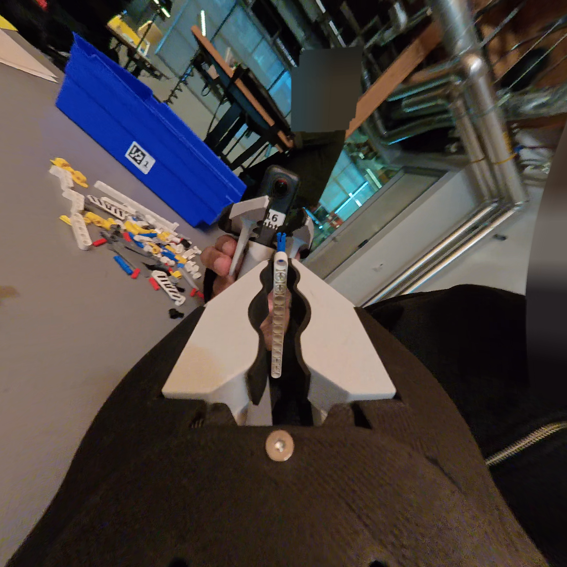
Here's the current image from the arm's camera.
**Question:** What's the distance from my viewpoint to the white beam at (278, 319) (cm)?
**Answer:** I'd estimate 14 centimeters.

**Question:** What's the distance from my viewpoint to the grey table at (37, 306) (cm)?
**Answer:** I'd estimate 16 centimeters.

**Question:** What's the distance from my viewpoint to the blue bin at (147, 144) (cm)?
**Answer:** I'd estimate 38 centimeters.

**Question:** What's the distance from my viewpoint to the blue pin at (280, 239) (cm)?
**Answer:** I'd estimate 14 centimeters.

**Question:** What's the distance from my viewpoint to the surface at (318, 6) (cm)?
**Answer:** I'd estimate 323 centimeters.

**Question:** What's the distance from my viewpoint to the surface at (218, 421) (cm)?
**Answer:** I'd estimate 6 centimeters.

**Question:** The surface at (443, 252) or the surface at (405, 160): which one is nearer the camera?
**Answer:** It's the surface at (443, 252).

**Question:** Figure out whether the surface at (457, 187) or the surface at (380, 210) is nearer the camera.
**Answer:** That's the surface at (457, 187).

